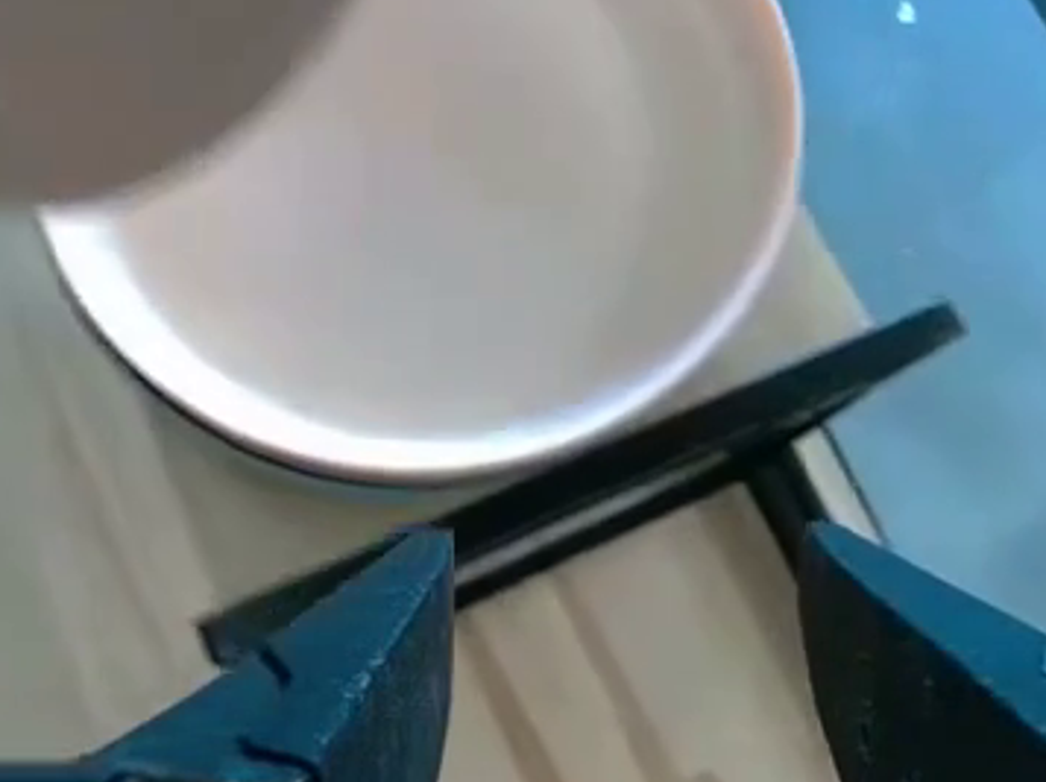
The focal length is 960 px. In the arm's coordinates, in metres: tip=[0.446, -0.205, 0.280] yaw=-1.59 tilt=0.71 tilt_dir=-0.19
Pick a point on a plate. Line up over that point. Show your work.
Plate: at (423, 285)
Where the gripper would land: (470, 687)
Offset right in the picture: about -0.026 m
Offset up in the picture: about 0.088 m
Picture right, in the arm's axes = (cos(yaw), sin(yaw)) = (cos(-1.59), sin(-1.59)) = (-0.019, -1.000)
Picture up, in the arm's axes = (-sin(yaw), cos(yaw)) = (1.000, -0.019)
Move = offset right * picture right + offset up * picture up = -0.026 * (-0.019, -1.000) + 0.088 * (1.000, -0.019) = (0.088, 0.024) m
Goal = tip + move = (0.446, -0.205) + (0.088, 0.024) = (0.534, -0.181) m
Length of the move = sqrt(0.088^2 + 0.024^2) = 0.091 m
Already lined up (within 0.02 m)? 0.091 >= 0.02, so no
